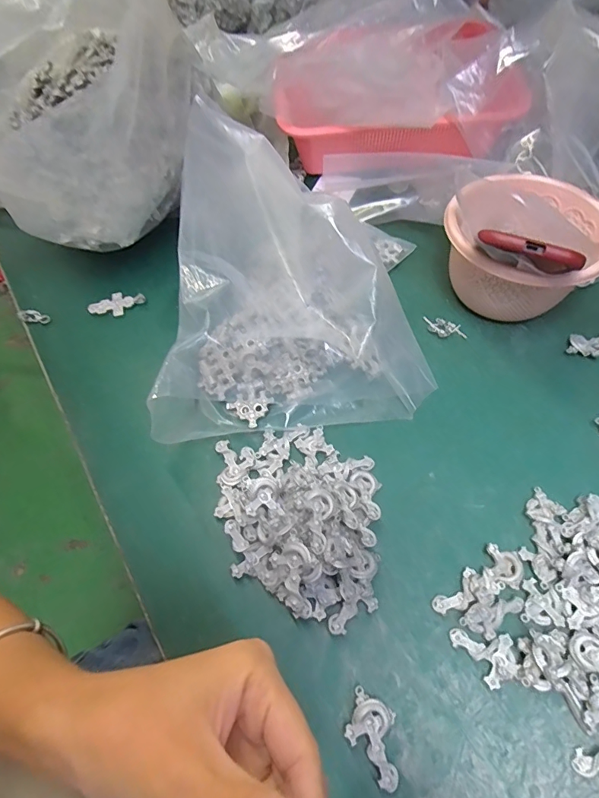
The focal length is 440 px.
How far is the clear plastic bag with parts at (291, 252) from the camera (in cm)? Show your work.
Endpoints: (200, 96), (200, 439)
Physical size ~ 32.6 cm
Apparent size = 439 - 96 = 343 px
Distance = focal length * physical size / apparent size = 440 * 32.6 / 343 = 41.8 cm
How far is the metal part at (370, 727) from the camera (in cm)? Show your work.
Endpoints: (357, 686), (392, 793)
Physical size ~ 7.0 cm
Apparent size = sqrt((392 - 357)**2 + (793 - 686)**2) = 113 px
Distance = focal length * physical size / apparent size = 440 * 7.0 / 113 = 27.3 cm
